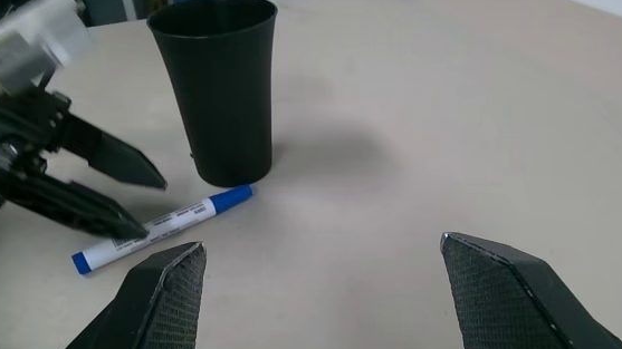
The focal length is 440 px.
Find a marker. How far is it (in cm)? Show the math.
Position in the image: (165, 225)
Opposite edges: (76, 266), (251, 187)
Span in pixels = √((251 − 76)² + (266 − 187)²) = 192 px
Actual span ≈ 12.5 cm
Distance = focal length × actual span ÷ span in pixels = 440 × 12.5 ÷ 192 = 28.6 cm
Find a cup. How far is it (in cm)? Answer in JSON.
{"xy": [214, 85], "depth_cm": 27.3}
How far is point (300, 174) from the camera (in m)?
0.336
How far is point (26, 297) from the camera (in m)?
0.260
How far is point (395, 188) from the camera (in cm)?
31.4
